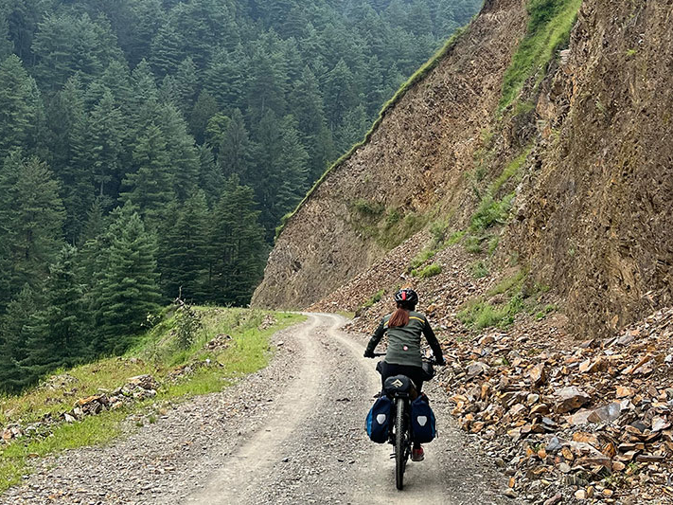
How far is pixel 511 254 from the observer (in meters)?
18.7

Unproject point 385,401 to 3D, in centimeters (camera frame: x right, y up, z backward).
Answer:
(53, -160, -679)

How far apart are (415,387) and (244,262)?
51.5 meters

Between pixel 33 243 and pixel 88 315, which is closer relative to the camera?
pixel 88 315

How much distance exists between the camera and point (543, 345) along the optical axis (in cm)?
1158

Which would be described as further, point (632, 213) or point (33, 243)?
point (33, 243)

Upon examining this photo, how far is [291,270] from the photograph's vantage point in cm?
4555

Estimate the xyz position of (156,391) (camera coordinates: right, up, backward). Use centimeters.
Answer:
(-343, -266, -1213)

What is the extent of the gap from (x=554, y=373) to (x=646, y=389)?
5.82ft

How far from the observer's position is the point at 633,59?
12612 mm

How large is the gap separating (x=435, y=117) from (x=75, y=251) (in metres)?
31.4

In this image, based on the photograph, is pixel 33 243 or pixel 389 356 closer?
pixel 389 356

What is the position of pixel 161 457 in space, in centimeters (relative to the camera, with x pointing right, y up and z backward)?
(-226, -264, -819)

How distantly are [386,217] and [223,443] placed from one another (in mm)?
31793

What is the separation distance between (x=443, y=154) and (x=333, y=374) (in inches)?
1042

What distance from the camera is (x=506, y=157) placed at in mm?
26987

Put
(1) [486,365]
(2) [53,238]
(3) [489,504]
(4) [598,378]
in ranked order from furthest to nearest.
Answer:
(2) [53,238], (1) [486,365], (4) [598,378], (3) [489,504]

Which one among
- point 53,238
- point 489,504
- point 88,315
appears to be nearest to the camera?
point 489,504

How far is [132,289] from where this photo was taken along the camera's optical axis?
4280 cm

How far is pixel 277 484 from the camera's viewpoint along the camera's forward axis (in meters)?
6.94

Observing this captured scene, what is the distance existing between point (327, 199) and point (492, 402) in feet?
121

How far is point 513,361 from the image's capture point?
10.4 meters

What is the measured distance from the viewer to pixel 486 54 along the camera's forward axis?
3832 centimetres
